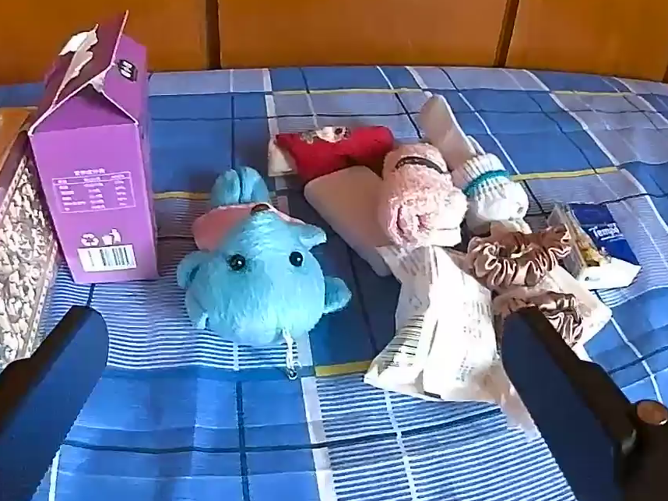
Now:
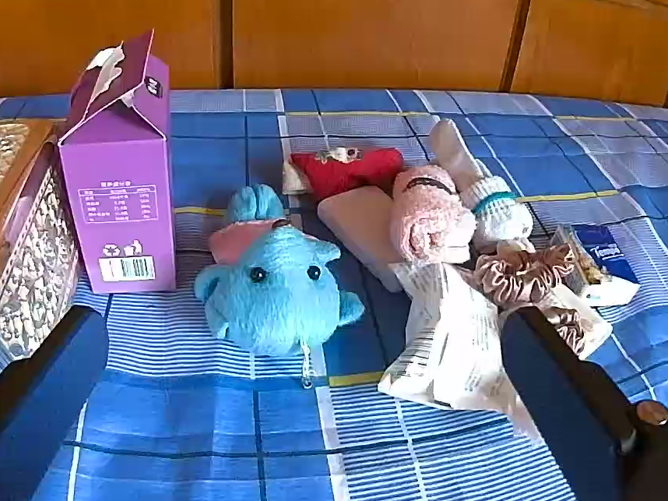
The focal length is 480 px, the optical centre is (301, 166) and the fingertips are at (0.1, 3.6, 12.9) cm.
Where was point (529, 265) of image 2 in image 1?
[524, 247]
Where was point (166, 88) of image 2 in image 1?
[142, 71]
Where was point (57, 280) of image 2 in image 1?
[34, 272]
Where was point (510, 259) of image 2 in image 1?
[504, 241]
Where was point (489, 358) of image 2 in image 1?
[482, 346]
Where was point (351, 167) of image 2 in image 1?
[338, 146]
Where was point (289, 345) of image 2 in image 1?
[271, 335]
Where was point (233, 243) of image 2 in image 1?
[215, 228]
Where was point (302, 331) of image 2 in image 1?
[284, 320]
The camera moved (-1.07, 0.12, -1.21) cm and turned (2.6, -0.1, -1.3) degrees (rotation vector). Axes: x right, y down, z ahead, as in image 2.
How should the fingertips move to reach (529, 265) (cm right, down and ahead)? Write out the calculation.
In image 1: (524, 247)
Lens distortion: too large to triangulate
Depth by eye ≈ 28.5 cm
Right of the camera ≈ 15.0 cm
Down from the camera ≈ 6.5 cm
Offset = (right, down, depth) - fingertips = (15.0, 6.5, 28.5) - (0.1, 3.6, 12.9) = (14.9, 2.9, 15.6) cm
Between the fingers? no
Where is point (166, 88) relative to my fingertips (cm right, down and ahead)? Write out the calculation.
In image 1: (142, 71)
Lens distortion: too large to triangulate
Depth by eye ≈ 29.4 cm
Right of the camera ≈ -8.6 cm
Down from the camera ≈ -5.0 cm
Offset = (right, down, depth) - fingertips = (-8.6, -5.0, 29.4) - (0.1, 3.6, 12.9) = (-8.7, -8.6, 16.5) cm
Between the fingers? no
